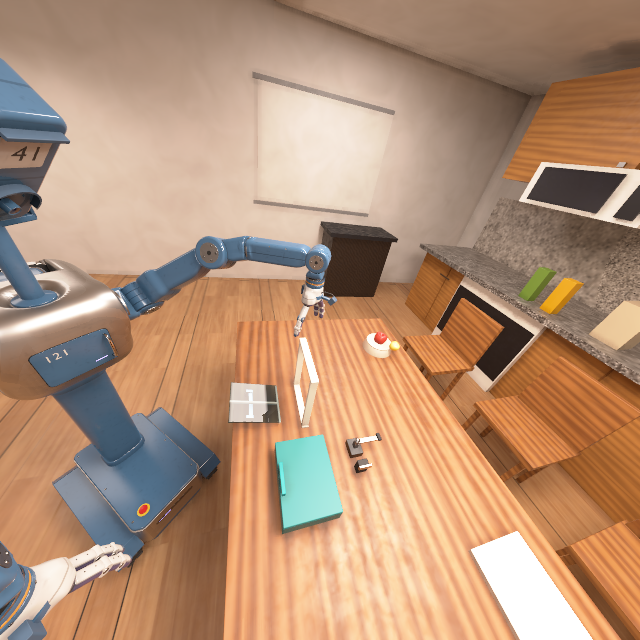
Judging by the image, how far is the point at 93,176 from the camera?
7.984 ft

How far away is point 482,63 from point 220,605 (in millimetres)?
4694

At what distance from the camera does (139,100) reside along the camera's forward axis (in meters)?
2.20

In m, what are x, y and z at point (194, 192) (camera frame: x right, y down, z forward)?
(-1.469, -1.493, 2.726)

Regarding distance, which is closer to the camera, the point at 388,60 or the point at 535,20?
the point at 535,20

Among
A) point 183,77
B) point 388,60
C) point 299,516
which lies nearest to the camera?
point 299,516

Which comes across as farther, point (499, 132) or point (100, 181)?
point (499, 132)

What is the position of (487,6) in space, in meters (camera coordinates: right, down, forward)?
(1.178, -2.204, 1.637)

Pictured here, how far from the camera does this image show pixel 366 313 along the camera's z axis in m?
3.24

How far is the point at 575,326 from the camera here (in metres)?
1.78

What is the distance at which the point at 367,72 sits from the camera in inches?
97.29

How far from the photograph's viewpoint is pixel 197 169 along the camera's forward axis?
2607 millimetres

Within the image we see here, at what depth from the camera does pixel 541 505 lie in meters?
1.59

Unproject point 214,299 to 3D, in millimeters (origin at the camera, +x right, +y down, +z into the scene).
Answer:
(-1330, -258, 2936)

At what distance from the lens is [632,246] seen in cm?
193.5

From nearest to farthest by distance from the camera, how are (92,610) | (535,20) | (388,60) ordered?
(92,610) < (535,20) < (388,60)

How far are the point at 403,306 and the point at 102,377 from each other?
3431 millimetres

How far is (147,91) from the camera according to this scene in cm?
217.7

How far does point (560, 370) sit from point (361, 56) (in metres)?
3.34

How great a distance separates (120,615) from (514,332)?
119.37 inches

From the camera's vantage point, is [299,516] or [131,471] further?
[131,471]

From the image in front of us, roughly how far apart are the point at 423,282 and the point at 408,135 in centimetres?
184.6

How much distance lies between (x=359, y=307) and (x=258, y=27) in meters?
2.98
